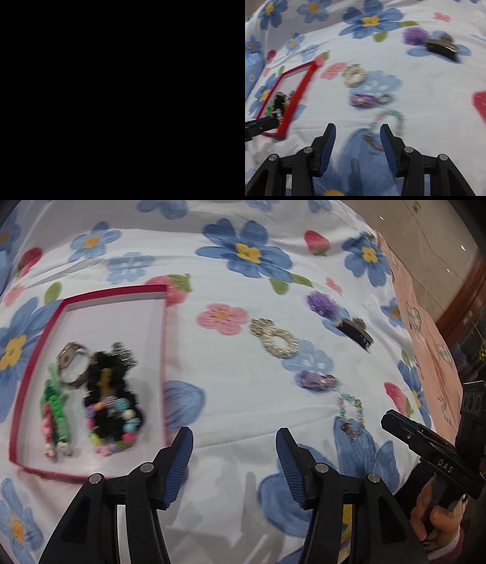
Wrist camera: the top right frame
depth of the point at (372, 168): 5.8 inches
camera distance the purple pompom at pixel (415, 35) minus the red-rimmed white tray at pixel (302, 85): -1.9 inches
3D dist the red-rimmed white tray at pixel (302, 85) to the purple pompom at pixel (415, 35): 14.0 inches
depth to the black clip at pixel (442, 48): 9.0 inches
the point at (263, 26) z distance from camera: 17.9 inches
